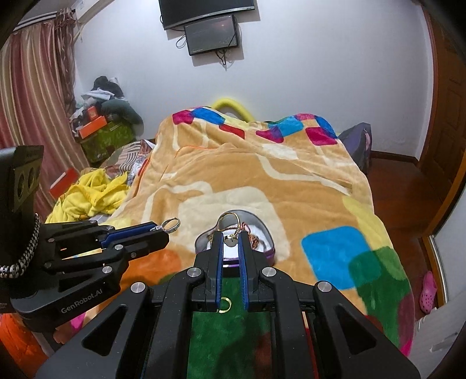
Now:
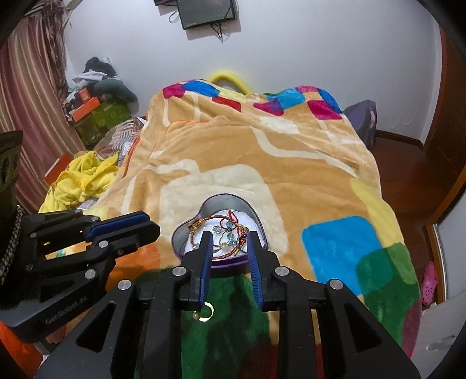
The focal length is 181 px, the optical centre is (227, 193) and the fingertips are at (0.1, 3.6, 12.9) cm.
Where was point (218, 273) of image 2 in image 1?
[233, 273]
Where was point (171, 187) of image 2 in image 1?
[187, 204]
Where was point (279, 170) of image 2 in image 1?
[281, 191]
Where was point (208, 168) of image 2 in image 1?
[221, 189]
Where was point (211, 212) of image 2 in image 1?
[227, 225]
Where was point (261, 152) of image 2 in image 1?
[266, 176]
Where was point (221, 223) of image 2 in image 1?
[235, 233]
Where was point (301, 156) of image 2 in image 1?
[299, 178]
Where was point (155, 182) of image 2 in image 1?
[172, 200]
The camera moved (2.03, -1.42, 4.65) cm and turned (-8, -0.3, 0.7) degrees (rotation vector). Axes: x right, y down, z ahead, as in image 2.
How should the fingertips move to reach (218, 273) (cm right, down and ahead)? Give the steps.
Same point in image 1: (233, 273)
Lens distortion: small
With the camera's turn undone = (233, 273) rotated by (8, 0.3, -0.7) degrees = (234, 244)
Disparity in y = 244 - 273 = -29 px
Pixels from centre = 244 - 193 = 51 px
Depth = (focal length * move down - pixels from centre * move ahead) / disparity = (181 * (-1.42) - 51 * 4.65) / (-29) = (-257.02 - 237.15) / (-29) = -494.17 / (-29) = 17.0 cm
Right of the camera ~ -0.9 cm
Down from the camera ~ 8.2 cm
From the fingertips = (right, down, depth) - fingertips = (-0.9, 8.2, 17.0) - (0.1, 3.6, 12.9) = (-1.0, 4.6, 4.1) cm
Between the fingers? no
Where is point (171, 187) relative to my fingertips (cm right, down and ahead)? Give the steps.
Same point in image 1: (187, 204)
Lens distortion: too large to triangulate
Estimated depth ~ 28.9 cm
Right of the camera ~ -9.2 cm
Down from the camera ~ -1.0 cm
From the fingertips = (right, down, depth) - fingertips = (-9.2, -1.0, 28.9) - (0.1, 3.6, 12.9) = (-9.3, -4.6, 16.0) cm
Between the fingers? no
